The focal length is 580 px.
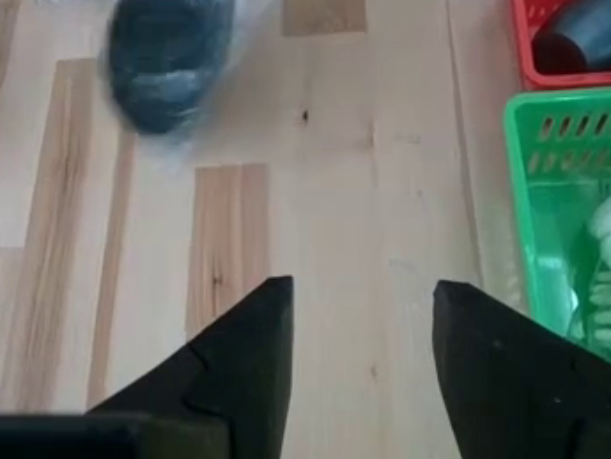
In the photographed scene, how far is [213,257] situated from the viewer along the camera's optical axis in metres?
0.274

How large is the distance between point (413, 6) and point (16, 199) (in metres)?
0.234

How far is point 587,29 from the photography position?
236 mm

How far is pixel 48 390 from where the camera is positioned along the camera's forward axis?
265 millimetres

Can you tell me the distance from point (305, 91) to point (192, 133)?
2.47 inches

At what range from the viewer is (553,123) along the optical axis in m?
0.225

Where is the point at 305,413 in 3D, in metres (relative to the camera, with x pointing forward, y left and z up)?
(0.246, 0.000, -0.077)

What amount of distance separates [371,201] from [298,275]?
0.161 ft

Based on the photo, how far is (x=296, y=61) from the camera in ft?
0.993

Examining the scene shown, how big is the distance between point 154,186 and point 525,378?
24.6 centimetres

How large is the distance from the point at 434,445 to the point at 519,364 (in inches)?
7.06

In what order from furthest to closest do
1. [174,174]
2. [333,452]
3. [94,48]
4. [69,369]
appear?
[94,48] → [174,174] → [69,369] → [333,452]

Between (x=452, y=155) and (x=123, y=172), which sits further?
(x=123, y=172)

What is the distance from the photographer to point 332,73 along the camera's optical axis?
0.297 meters

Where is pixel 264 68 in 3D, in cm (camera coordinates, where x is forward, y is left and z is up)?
(30.4, 2.2, 8.6)

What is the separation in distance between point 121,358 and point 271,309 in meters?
0.197

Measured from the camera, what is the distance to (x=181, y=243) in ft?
0.913

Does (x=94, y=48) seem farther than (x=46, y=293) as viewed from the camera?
Yes

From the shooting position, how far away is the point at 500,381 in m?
0.077

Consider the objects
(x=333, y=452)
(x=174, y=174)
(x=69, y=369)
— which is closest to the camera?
(x=333, y=452)

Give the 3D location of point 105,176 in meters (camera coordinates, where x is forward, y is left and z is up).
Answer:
(0.296, 0.103, 0.028)

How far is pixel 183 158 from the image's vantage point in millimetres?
293

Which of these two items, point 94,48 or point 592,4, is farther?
point 94,48
